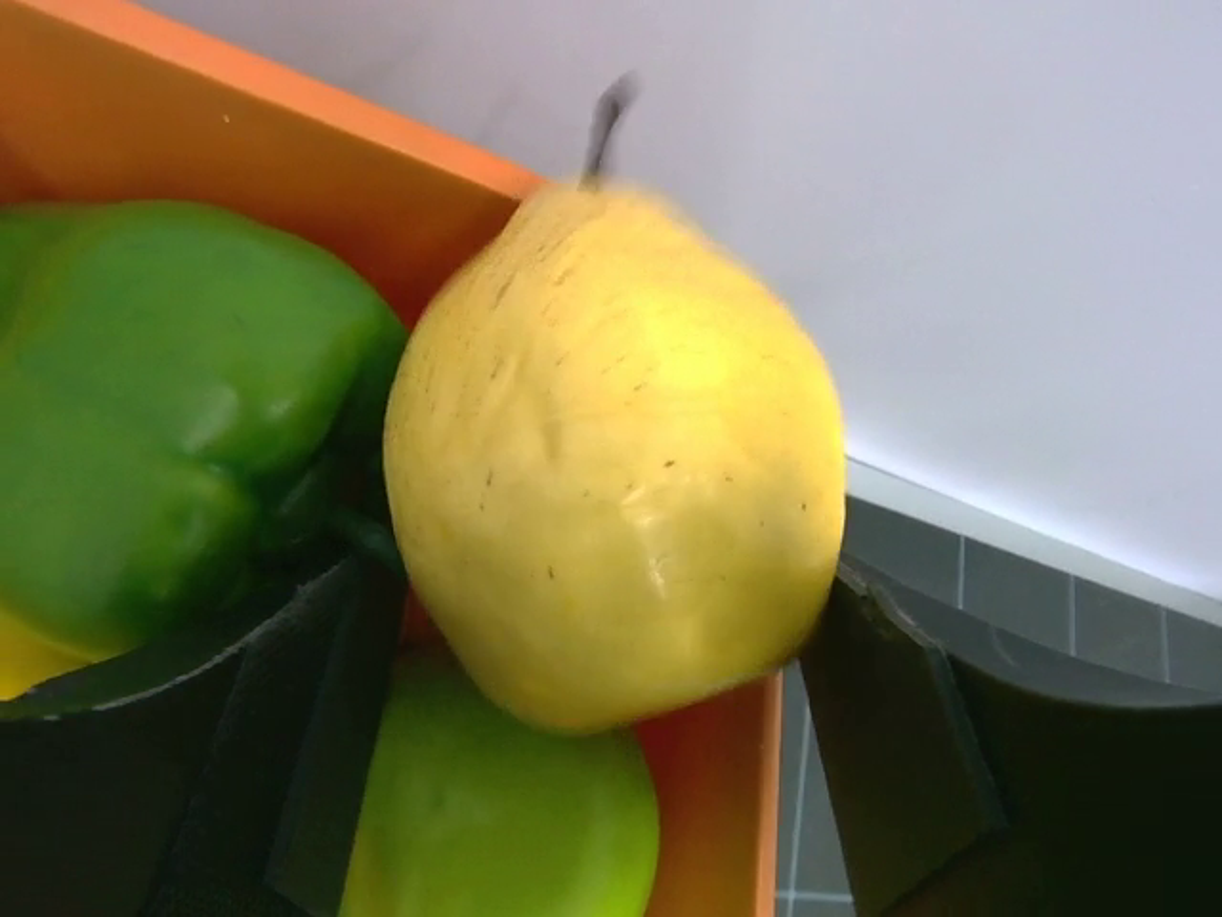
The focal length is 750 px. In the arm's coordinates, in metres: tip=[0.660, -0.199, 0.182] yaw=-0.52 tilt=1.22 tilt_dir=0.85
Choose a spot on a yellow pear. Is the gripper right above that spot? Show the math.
Yellow pear: at (613, 457)
Going straight down, the gripper lands at: (596, 554)
Offset right in the picture ≈ -0.024 m (as if seen from straight overhead; perspective puts the point's pixel right of the landing spot)
Offset up in the picture ≈ 0.004 m
Picture right, in the arm's axes = (cos(yaw), sin(yaw)) = (cos(-0.52), sin(-0.52)) = (0.868, -0.497)
Picture up, in the arm's axes = (-sin(yaw), cos(yaw)) = (0.497, 0.868)
Move = offset right × picture right + offset up × picture up = -0.024 × (0.868, -0.497) + 0.004 × (0.497, 0.868) = (-0.019, 0.015) m
Target = tip + move = (0.660, -0.199) + (-0.019, 0.015) = (0.641, -0.184) m
Length of the move = √((-0.019)² + 0.015²) = 0.024 m
Lined up (within 0.02 m)? 0.024 ≥ 0.02, so no
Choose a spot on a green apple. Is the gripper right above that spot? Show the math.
Green apple: at (493, 816)
Going straight down, the gripper lands at: (596, 554)
Offset right in the picture ≈ -0.021 m
Offset up in the picture ≈ -0.046 m
Picture right, in the arm's axes = (cos(yaw), sin(yaw)) = (cos(-0.52), sin(-0.52)) = (0.868, -0.497)
Picture up, in the arm's axes = (-sin(yaw), cos(yaw)) = (0.497, 0.868)
Move = offset right × picture right + offset up × picture up = -0.021 × (0.868, -0.497) + (-0.046) × (0.497, 0.868) = (-0.041, -0.029) m
Target = tip + move = (0.660, -0.199) + (-0.041, -0.029) = (0.619, -0.228) m
Length of the move = √((-0.041)² + (-0.029)²) = 0.050 m
Lined up (within 0.02 m)? 0.050 ≥ 0.02, so no
